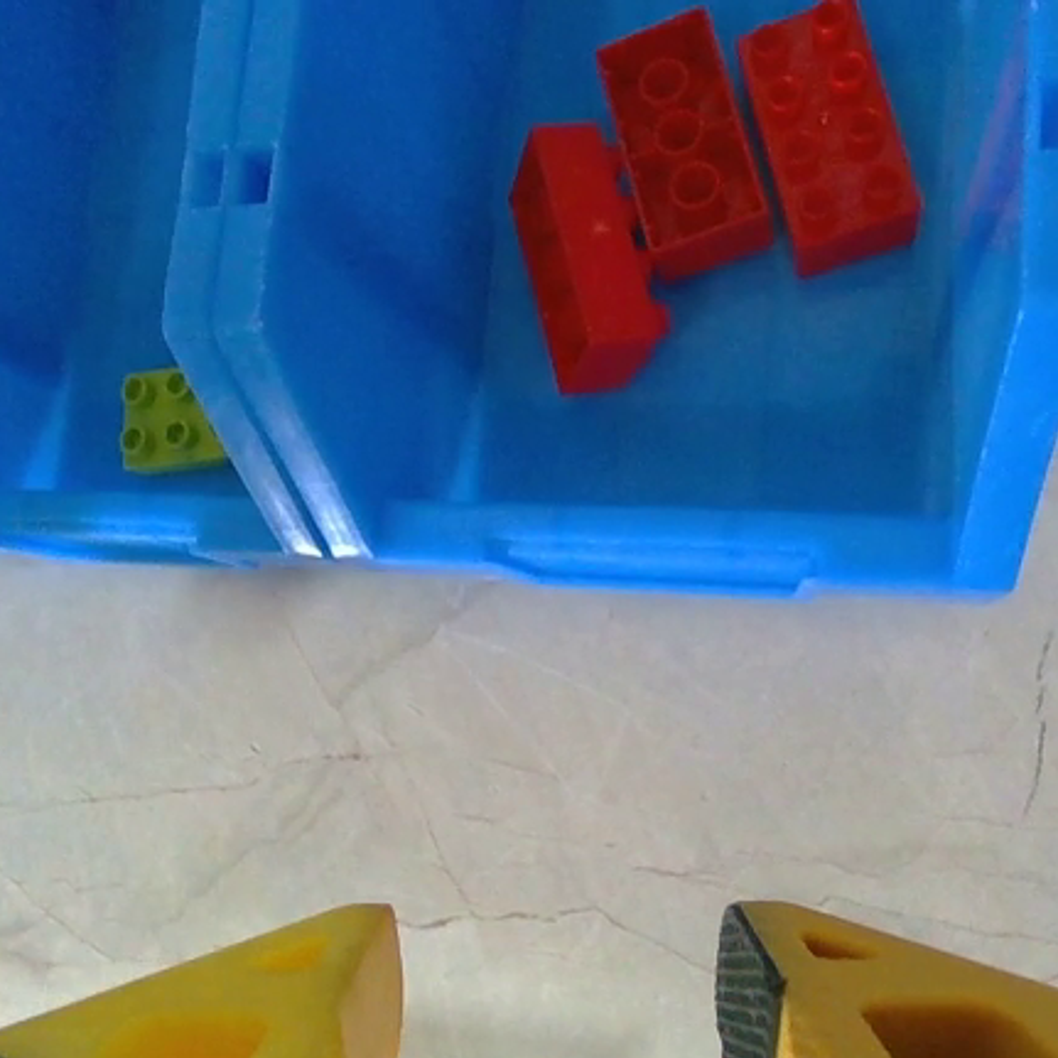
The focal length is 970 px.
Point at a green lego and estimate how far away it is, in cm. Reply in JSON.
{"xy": [168, 435], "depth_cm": 30.1}
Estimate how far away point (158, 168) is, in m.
0.331
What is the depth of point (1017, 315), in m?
0.147
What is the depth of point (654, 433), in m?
0.270
